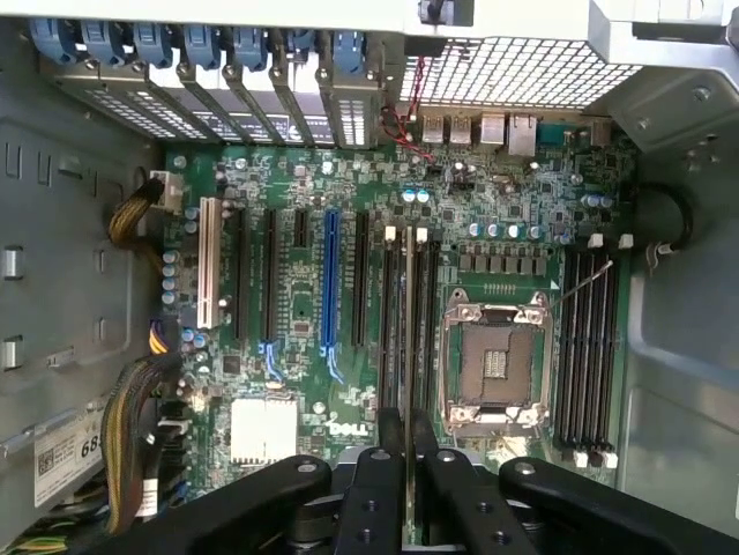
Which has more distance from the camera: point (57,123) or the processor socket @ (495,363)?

the processor socket @ (495,363)

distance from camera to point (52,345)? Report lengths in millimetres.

214 millimetres

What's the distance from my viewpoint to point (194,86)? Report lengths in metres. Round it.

0.20 metres

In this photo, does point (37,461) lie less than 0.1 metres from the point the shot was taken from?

no

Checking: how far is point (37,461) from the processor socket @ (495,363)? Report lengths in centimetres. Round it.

27 centimetres

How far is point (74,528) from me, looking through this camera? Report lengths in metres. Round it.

0.26 metres

